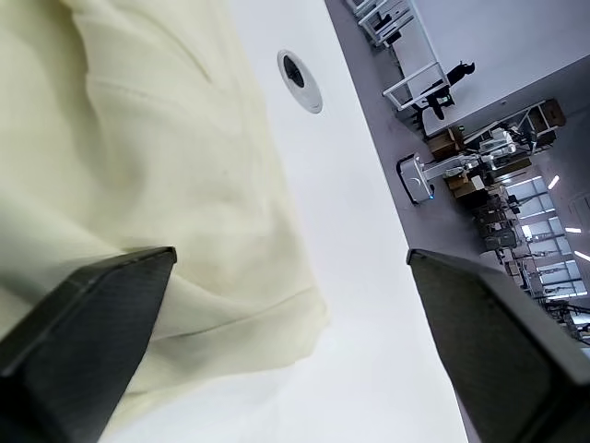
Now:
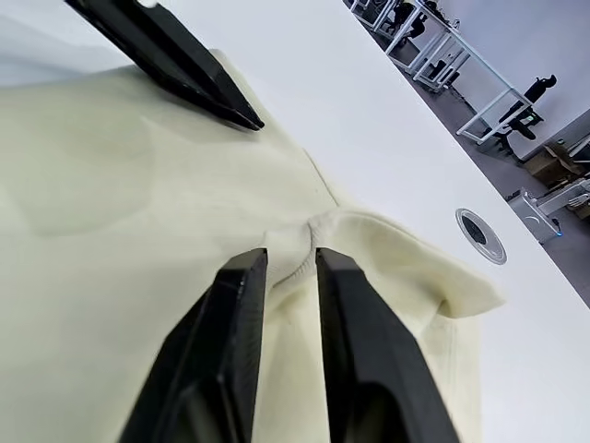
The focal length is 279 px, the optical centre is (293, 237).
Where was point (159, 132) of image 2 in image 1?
out of view
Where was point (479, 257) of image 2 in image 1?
[287, 91]
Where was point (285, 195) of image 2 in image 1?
out of view
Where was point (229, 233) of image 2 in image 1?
out of view
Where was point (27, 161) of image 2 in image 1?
out of view
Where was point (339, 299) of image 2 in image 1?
on the gripper
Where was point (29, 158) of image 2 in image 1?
out of view
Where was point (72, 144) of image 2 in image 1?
out of view
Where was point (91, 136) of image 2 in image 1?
out of view
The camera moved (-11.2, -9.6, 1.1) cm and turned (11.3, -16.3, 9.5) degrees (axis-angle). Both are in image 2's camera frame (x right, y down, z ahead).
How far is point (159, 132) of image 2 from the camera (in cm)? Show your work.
Match in image 1: out of view, so can't triangulate
Depth ~ 13.5 cm
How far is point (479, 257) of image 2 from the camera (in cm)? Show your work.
Match in image 1: (287, 91)
Lens distortion: small
Without the rotation = (287, 91) rotated by (-11.3, 16.3, -9.5) degrees = (347, 149)
Parallax in x = 347 - 479 = -132 px
Pixels from centre = 347 - 293 = 54 px
Depth = (focal length * move right - pixels from centre * move ahead) / parallax = (279 * (-11.2) - 54 * 1.1) / (-132) = (-3124.8 - 59.4) / (-132) = -3184.2 / (-132) = 24.1 cm
